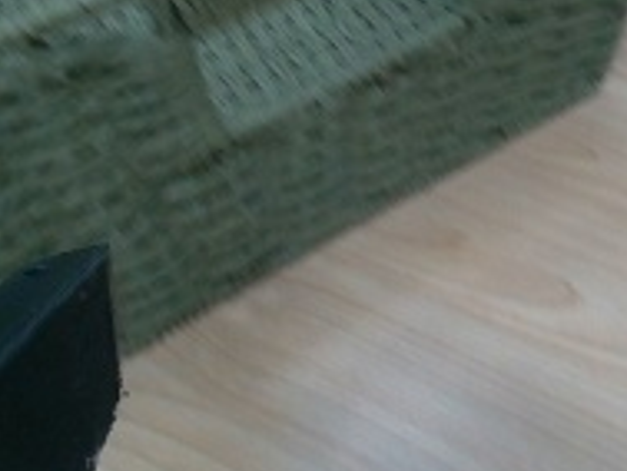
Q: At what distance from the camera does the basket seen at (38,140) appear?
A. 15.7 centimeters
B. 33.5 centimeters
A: A
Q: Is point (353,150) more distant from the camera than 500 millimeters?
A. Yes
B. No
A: B
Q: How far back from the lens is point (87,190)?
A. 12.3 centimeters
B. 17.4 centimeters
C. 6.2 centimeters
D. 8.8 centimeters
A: B
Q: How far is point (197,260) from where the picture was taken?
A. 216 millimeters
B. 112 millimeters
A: A
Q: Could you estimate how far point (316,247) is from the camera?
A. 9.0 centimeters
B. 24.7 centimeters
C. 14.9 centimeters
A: B
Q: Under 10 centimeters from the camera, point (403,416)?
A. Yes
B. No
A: B
